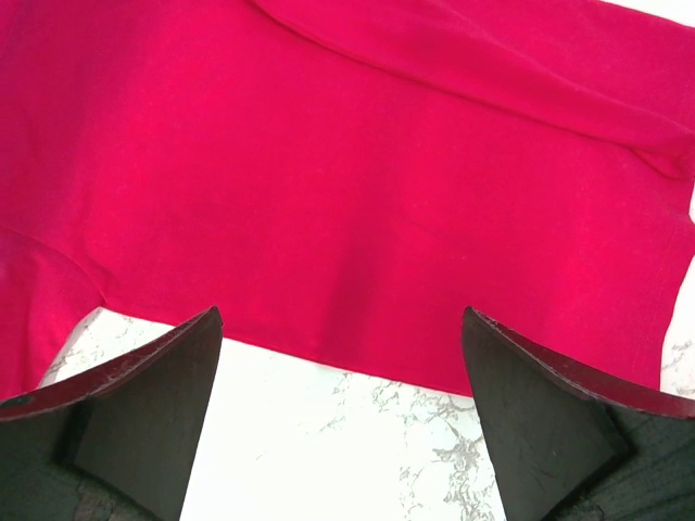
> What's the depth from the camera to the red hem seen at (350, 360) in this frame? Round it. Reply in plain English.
About 29 centimeters.
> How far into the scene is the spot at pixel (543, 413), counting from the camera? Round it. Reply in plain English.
Depth: 9 centimeters.
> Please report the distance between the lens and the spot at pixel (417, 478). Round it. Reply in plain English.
Roughly 29 centimeters.
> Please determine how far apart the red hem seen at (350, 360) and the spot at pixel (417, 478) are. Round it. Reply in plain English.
About 9 centimeters.
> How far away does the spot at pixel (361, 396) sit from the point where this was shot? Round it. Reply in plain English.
The spot at pixel (361, 396) sits about 29 centimeters away.
